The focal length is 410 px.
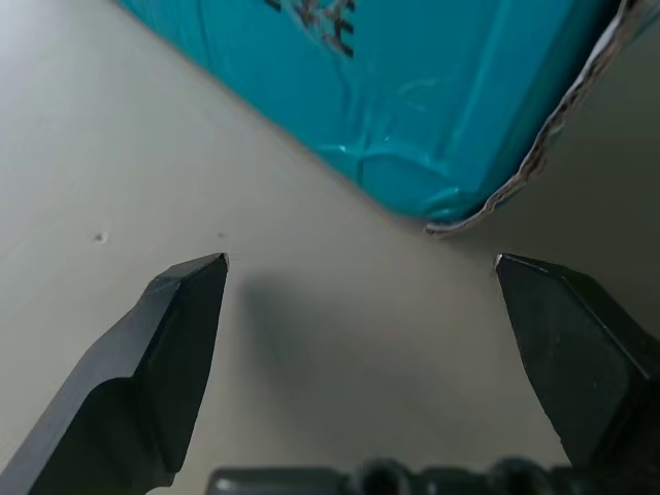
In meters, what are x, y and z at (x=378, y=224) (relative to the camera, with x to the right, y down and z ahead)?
(0.013, -0.007, 0.112)

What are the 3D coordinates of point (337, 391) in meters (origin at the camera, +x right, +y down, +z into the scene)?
(0.002, 0.032, 0.093)

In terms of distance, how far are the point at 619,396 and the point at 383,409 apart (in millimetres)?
45

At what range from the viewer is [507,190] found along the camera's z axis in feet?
0.275

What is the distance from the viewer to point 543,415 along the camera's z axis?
0.086 m

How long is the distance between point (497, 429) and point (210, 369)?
0.065 meters

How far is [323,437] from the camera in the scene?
0.289ft

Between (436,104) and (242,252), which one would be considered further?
(242,252)

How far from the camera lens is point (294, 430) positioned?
8.9cm

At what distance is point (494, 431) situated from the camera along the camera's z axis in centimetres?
8.5

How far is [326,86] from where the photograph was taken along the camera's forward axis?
0.089 meters

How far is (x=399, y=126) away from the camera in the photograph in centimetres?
8.3

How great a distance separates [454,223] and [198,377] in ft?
0.225

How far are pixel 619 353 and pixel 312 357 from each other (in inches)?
2.39

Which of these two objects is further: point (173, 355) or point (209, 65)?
point (209, 65)

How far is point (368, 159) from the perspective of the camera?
3.84 inches

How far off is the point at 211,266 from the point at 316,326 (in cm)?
2.9

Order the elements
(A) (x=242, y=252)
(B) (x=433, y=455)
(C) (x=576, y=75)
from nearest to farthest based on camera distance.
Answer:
1. (C) (x=576, y=75)
2. (B) (x=433, y=455)
3. (A) (x=242, y=252)

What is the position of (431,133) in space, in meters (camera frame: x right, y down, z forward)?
(0.020, -0.023, 0.079)

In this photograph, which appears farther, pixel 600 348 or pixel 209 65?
pixel 209 65

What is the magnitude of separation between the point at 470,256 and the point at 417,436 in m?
0.046

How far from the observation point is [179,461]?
7.3 centimetres

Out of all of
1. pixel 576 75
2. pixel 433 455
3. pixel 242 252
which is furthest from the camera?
pixel 242 252
